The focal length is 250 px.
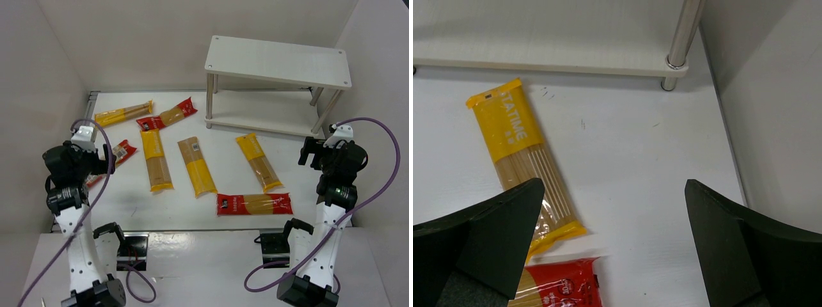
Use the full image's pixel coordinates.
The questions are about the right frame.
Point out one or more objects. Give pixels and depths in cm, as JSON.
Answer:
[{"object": "yellow packet", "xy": [525, 160], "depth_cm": 37.2}]

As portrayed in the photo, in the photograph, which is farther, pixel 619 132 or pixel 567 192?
pixel 619 132

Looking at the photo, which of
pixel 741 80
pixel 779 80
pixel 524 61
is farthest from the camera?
pixel 741 80

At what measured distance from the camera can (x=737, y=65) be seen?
42.5 cm

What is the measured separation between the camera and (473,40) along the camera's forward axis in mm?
384

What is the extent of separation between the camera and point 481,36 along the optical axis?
1.268ft

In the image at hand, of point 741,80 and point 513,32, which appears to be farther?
point 741,80

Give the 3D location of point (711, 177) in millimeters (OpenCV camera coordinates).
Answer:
(137, 40, 390)

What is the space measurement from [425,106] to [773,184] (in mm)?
576

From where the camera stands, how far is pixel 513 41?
1.261ft

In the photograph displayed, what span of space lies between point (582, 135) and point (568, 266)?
196 mm

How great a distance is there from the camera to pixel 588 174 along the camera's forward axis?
0.391 m

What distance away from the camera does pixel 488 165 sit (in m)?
0.393

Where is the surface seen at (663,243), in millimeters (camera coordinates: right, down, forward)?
(58, 133, 363)

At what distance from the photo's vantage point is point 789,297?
61 millimetres

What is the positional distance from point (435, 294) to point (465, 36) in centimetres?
43.3

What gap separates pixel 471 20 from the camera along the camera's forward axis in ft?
1.298

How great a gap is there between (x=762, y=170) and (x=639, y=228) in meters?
0.213
